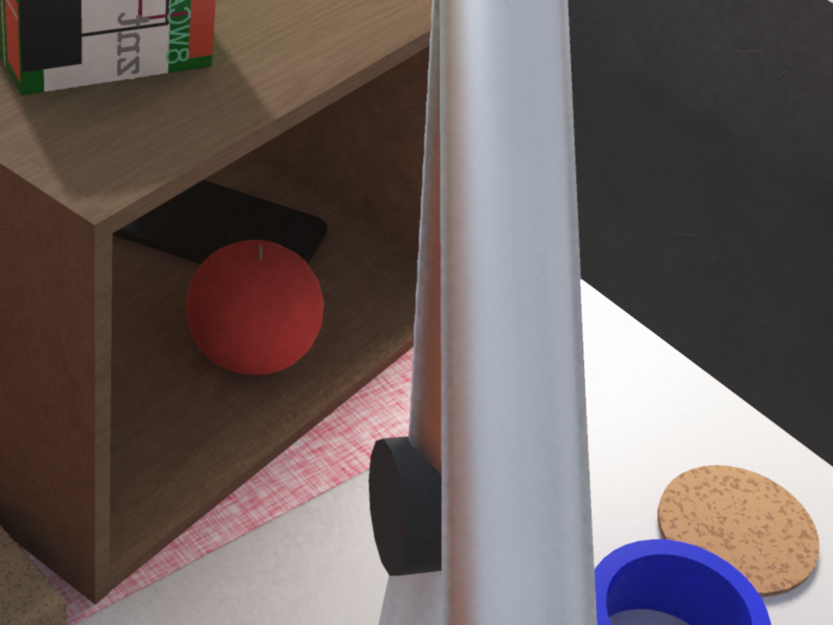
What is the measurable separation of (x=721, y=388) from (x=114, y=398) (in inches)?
15.14

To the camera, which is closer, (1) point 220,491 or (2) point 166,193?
(2) point 166,193

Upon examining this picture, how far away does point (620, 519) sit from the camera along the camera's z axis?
856mm

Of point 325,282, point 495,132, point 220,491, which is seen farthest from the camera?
point 325,282

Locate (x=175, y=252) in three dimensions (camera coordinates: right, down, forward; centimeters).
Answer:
(-15.5, -3.9, 95.1)

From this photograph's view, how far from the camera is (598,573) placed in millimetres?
762

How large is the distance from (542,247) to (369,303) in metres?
0.520

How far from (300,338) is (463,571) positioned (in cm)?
46.3

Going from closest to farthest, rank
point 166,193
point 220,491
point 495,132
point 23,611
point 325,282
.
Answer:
1. point 495,132
2. point 166,193
3. point 23,611
4. point 220,491
5. point 325,282

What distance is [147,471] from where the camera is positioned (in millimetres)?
817

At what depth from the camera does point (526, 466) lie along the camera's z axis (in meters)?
0.404

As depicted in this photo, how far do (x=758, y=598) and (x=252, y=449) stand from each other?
11.43 inches

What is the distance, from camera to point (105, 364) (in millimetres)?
652

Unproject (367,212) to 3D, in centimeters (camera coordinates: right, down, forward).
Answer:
(-3.3, -6.8, 100.3)

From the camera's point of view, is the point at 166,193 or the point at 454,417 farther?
the point at 166,193

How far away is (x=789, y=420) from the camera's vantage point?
125.6cm

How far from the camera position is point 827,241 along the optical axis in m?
1.154

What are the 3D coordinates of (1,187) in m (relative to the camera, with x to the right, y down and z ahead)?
(-0.175, -0.053, 0.623)

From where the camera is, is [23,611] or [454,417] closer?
[454,417]

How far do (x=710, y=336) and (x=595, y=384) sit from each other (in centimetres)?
37.6

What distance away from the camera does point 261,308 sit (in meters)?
0.835

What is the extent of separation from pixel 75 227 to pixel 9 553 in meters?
0.212

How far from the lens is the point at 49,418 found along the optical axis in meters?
0.694
